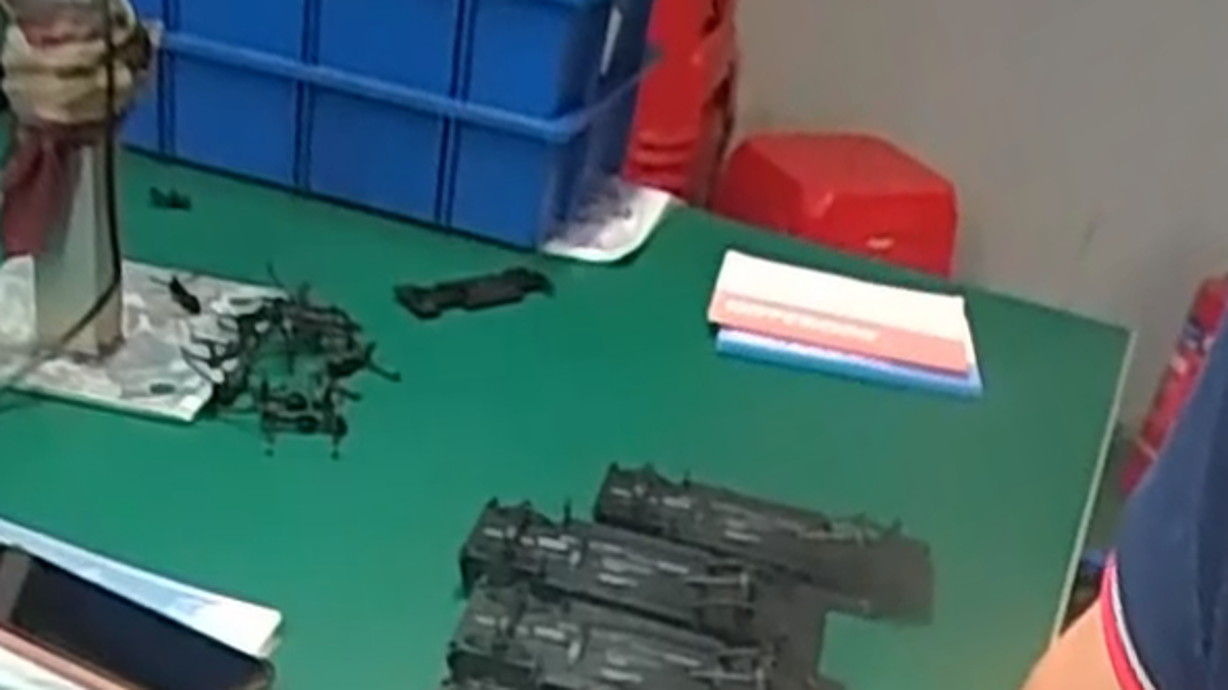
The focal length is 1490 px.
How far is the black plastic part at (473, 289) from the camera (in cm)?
113.2
